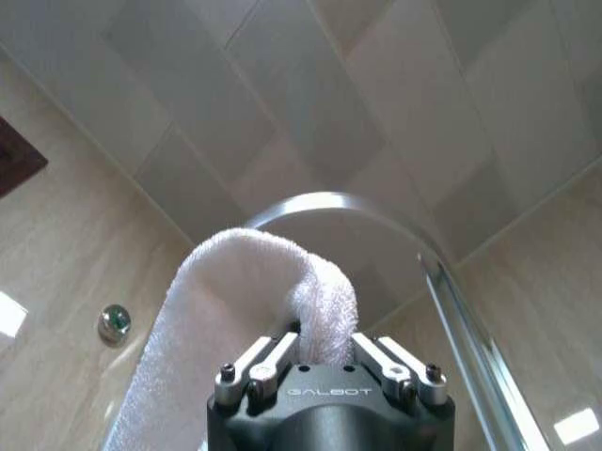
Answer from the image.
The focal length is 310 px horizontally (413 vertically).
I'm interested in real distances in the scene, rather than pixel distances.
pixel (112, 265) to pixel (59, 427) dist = 16.1 inches
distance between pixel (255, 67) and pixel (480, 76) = 32.4 inches
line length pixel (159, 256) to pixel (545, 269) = 56.6 inches
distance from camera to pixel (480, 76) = 44.1 inches
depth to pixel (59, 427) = 29.4 inches
